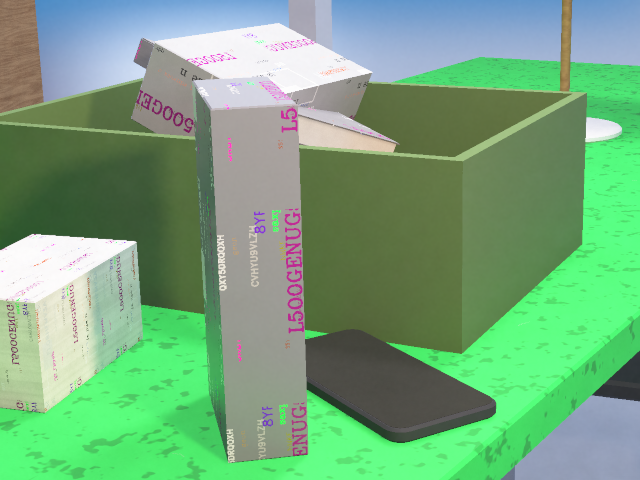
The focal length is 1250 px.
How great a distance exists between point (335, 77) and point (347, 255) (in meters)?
0.211

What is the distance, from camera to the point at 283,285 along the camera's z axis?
0.606 metres

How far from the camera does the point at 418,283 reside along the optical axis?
76.4 centimetres

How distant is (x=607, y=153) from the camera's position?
1304mm

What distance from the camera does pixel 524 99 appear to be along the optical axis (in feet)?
3.171

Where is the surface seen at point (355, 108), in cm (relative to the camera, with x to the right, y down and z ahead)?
(2.8, -10.5, 100.1)

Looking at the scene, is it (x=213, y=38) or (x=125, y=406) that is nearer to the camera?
(x=125, y=406)

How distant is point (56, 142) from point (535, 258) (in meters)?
0.343

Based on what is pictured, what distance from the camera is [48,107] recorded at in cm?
96.6

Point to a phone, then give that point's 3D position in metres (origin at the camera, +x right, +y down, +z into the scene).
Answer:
(389, 387), at (0.039, 0.082, 0.694)

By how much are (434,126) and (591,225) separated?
157 mm

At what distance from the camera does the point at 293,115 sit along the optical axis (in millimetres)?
585

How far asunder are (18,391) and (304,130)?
280 millimetres

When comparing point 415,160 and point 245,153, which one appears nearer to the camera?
point 245,153

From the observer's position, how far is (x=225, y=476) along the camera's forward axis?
0.613 metres

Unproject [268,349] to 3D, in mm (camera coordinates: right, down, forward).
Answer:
(-25, 54, 613)

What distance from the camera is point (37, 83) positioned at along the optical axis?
6280mm

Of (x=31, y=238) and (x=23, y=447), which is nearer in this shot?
(x=23, y=447)
